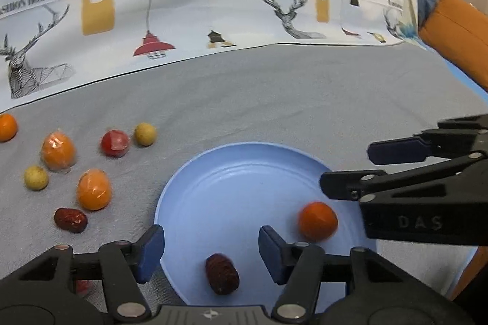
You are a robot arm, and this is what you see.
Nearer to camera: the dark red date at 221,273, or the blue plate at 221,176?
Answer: dark red date
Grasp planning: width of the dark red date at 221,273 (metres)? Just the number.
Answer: 0.023
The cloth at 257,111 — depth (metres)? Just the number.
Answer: 0.366
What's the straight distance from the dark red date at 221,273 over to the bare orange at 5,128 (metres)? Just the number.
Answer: 0.319
